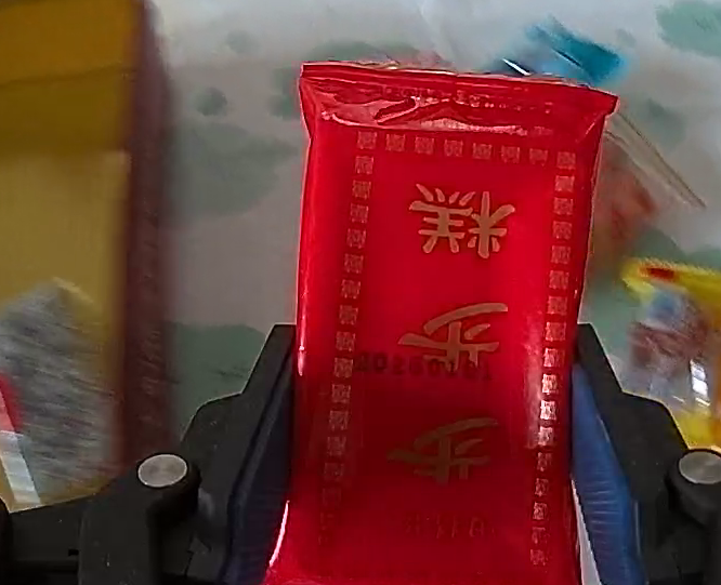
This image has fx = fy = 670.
Tell me the distance between the camera and the surface at (x=292, y=125). Round it. Use a full sentence. -> Seen from the camera, the surface at (x=292, y=125) lies at a depth of 10 in.
Which is at less depth: the surface at (x=217, y=16) or the surface at (x=448, y=174)? Use a full sentence. -> Depth-wise, of the surface at (x=217, y=16) and the surface at (x=448, y=174), the nearer is the surface at (x=448, y=174).
Estimate the distance from the camera to the surface at (x=292, y=305). Round it. Use a full sentence. -> The range from the camera to the surface at (x=292, y=305) is 8 in.
Tell me if the surface at (x=486, y=92) is beyond 8 in from the camera. Yes or no? -> No
